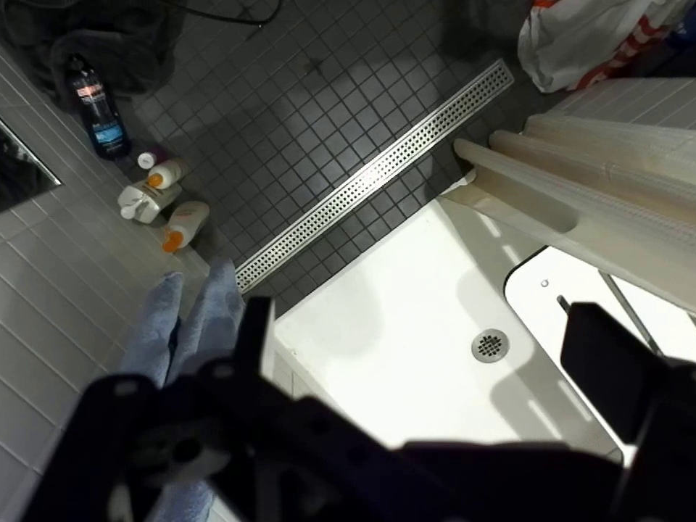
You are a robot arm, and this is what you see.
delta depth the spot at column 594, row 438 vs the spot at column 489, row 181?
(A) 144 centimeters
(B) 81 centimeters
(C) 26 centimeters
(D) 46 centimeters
D
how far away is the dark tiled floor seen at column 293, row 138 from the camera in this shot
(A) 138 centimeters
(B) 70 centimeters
A
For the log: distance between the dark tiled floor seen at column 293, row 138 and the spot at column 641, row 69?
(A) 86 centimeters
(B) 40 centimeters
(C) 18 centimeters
A
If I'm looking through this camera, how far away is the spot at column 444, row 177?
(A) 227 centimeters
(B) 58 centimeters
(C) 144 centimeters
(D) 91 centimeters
C
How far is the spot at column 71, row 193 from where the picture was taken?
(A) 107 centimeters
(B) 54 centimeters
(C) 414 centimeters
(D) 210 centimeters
A
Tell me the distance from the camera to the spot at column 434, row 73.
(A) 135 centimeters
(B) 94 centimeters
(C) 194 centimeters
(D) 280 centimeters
A
